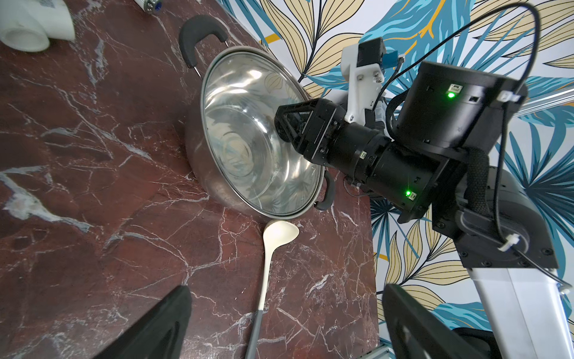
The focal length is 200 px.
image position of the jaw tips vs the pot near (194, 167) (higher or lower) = lower
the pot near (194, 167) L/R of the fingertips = left
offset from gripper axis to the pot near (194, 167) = 131 mm left; 29 mm down
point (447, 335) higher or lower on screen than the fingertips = lower
